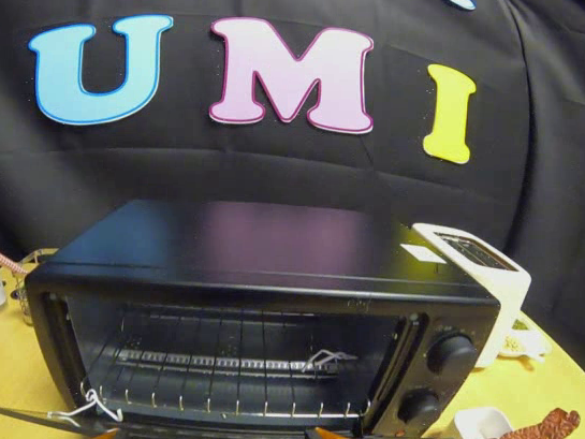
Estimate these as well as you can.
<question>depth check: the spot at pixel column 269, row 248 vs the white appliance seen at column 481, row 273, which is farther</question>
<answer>the white appliance seen at column 481, row 273</answer>
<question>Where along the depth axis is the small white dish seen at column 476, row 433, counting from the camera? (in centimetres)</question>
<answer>about 26.0 centimetres</answer>
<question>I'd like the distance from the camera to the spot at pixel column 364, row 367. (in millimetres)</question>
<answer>about 269 millimetres</answer>
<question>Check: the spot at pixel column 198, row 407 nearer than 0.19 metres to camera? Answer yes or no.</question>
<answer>no</answer>
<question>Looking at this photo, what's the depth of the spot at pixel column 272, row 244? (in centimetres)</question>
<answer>about 25.5 centimetres</answer>
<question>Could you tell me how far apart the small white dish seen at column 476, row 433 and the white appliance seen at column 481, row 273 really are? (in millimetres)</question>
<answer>about 200 millimetres</answer>
